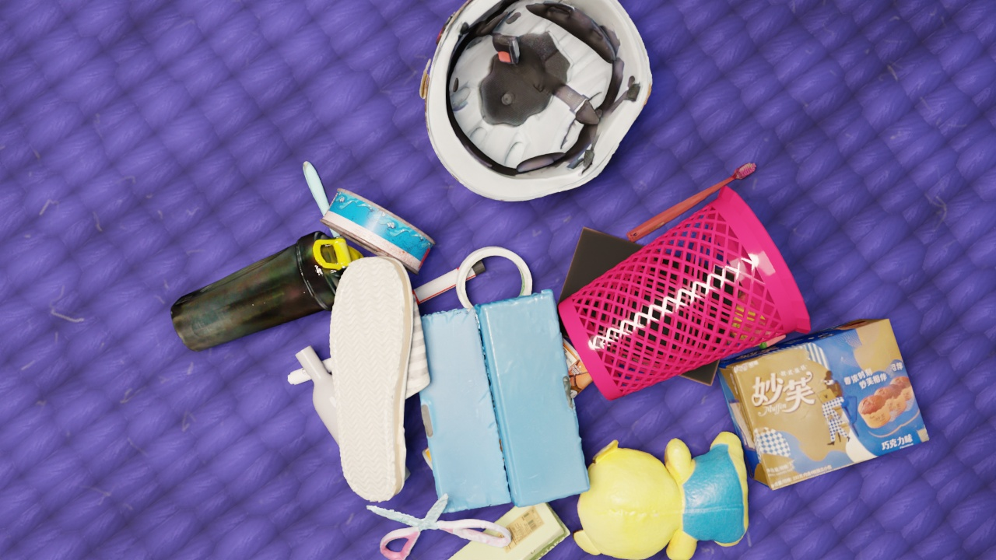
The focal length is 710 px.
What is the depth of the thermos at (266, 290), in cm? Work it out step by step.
Edges: (182, 341), (360, 253)
Physical span parallel to the image plane ≈ 23.4 cm
Apparent span = √((360 − 182)² + (341 − 253)²) = 199 px
Depth = focal length × physical span / apparent span = 710 × 23.4 / 199 = 83.5 cm
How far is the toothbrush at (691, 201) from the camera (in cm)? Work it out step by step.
Edges: (627, 238), (756, 165)
Physical span parallel to the image plane ≈ 19.0 cm
Apparent span = √((756 − 627)² + (238 − 165)²) = 148 px
Depth = focal length × physical span / apparent span = 710 × 19.0 / 148 = 91.1 cm
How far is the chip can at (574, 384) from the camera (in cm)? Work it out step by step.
Edges: (430, 467), (575, 349)
Physical span parallel to the image plane ≈ 22.5 cm
Apparent span = √((575 − 430)² + (467 − 349)²) = 187 px
Depth = focal length × physical span / apparent span = 710 × 22.5 / 187 = 85.4 cm
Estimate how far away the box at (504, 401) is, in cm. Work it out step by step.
Edges: (477, 305), (516, 506)
Physical span parallel to the image plane ≈ 22.9 cm
Apparent span = √((516 − 477)² + (506 − 305)²) = 205 px
Depth = focal length × physical span / apparent span = 710 × 22.9 / 205 = 79.3 cm
